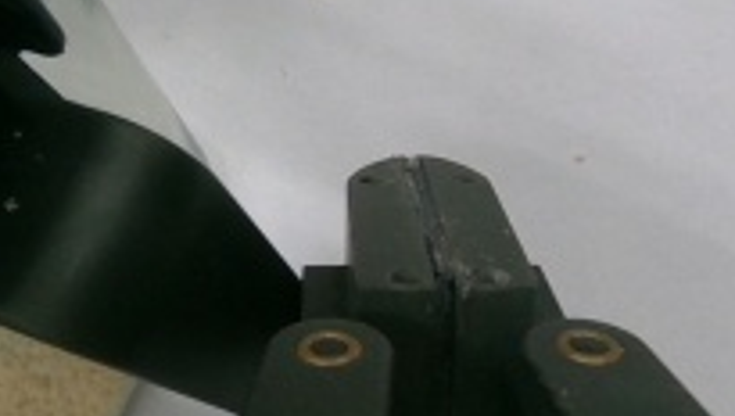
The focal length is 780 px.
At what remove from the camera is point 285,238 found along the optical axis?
0.438ft

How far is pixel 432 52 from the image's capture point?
14.6cm

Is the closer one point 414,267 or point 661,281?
point 414,267

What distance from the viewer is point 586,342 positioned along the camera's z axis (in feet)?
0.240

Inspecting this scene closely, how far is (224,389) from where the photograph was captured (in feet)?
0.268

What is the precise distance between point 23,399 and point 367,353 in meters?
0.063

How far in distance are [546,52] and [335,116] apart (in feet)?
0.133

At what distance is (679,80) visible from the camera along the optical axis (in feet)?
0.451

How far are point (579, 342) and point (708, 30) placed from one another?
9.1 centimetres

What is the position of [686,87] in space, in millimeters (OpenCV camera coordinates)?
(56, -21, 137)

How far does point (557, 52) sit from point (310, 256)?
0.194ft

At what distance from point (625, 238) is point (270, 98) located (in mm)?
68

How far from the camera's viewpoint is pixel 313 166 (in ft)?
0.460

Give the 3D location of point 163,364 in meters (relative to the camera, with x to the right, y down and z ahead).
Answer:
(-0.020, 0.015, 0.074)

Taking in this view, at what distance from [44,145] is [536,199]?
0.088m

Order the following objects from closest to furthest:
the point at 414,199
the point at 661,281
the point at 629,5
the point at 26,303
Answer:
the point at 26,303 → the point at 414,199 → the point at 661,281 → the point at 629,5

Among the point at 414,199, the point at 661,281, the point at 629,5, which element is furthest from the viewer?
the point at 629,5

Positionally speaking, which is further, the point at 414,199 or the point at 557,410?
the point at 414,199

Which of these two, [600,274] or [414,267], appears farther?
[600,274]

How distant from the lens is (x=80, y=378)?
11.0cm

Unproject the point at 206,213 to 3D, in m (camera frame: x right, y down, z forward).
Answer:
(-0.015, 0.000, 0.073)

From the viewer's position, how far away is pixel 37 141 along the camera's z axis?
63mm

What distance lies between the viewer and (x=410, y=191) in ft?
0.307
